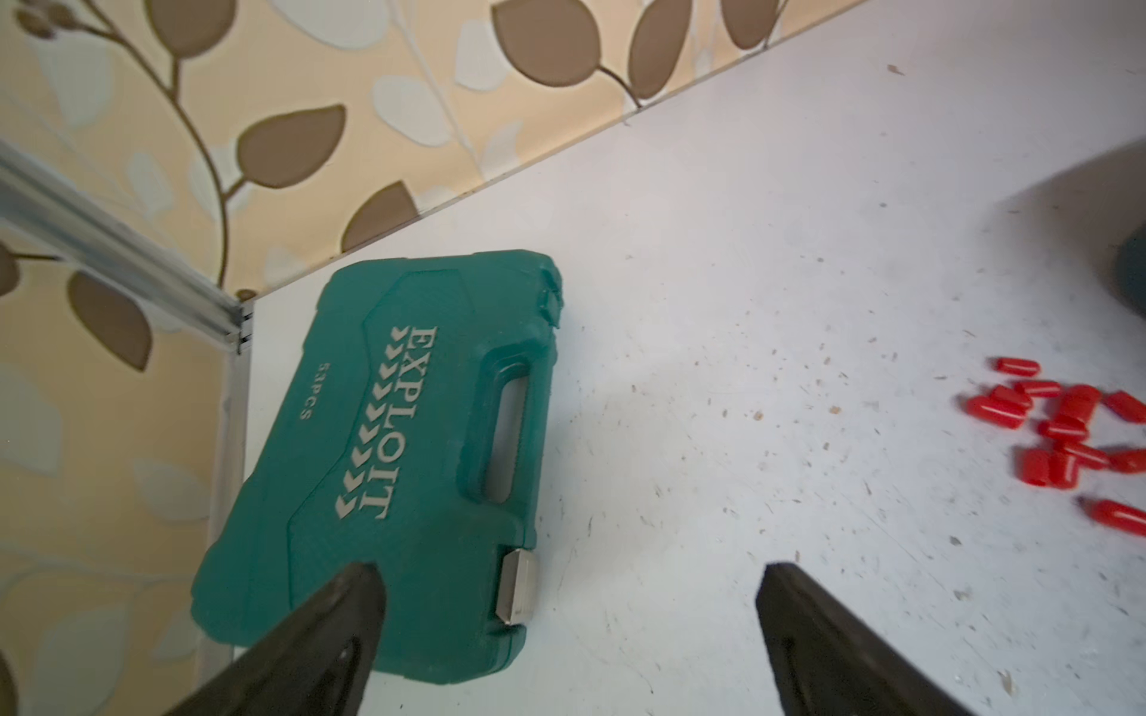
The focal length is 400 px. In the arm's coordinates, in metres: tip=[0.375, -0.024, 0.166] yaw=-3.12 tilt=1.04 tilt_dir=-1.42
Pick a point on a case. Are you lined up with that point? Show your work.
Case: at (422, 434)
Where the gripper would land, going straight down: (631, 602)
Gap right in the image ~ -0.112 m
Gap up in the image ~ 0.080 m
Image right, in the arm's axes = (cos(yaw), sin(yaw)) = (cos(-3.12), sin(-3.12)) = (-1.000, -0.022)
Image up, in the arm's axes = (-sin(yaw), cos(yaw)) = (0.022, -1.000)
Move = gap right * image right + gap up * image up = -0.112 * (-1.000, -0.022) + 0.080 * (0.022, -1.000) = (0.114, -0.078) m
New position = tip + move = (0.375, -0.024) + (0.114, -0.078) = (0.489, -0.102) m
Distance to move = sqrt(0.114**2 + (-0.078)**2) = 0.138 m
Lined up (within 0.02 m)? 0.138 >= 0.02, so no
